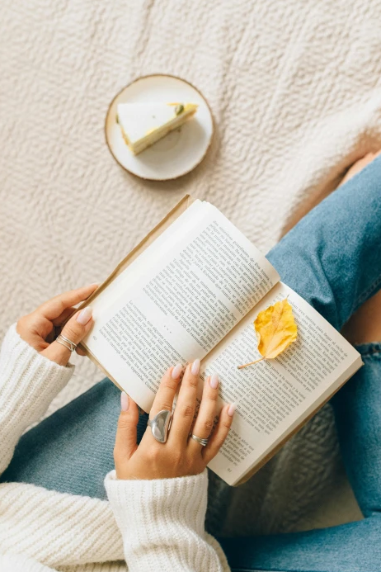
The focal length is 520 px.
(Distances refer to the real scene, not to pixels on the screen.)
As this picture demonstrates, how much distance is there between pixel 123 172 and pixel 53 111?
0.16 meters

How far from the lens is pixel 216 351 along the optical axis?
60 cm

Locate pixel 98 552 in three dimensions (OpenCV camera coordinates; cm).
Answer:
(-10, 30, 58)

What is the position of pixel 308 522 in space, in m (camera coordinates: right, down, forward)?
(0.19, 0.39, 0.85)

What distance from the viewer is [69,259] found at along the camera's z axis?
34.0 inches

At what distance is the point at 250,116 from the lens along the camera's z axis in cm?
86

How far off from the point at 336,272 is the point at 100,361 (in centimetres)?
33

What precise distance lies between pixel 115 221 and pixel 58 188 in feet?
0.36

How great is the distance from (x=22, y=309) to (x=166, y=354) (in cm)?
38

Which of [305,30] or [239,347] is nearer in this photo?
[239,347]

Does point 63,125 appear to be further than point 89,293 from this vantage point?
Yes

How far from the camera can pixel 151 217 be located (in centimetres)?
87

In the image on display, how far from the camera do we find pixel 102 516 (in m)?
0.59

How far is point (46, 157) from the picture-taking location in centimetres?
87

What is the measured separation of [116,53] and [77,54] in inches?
2.6

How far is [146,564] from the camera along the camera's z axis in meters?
0.55

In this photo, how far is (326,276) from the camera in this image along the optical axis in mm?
684

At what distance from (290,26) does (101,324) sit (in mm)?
600

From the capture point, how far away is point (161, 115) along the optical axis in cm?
78

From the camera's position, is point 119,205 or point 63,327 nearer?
point 63,327

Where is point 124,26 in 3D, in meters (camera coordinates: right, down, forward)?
(-0.11, -0.43, 0.88)
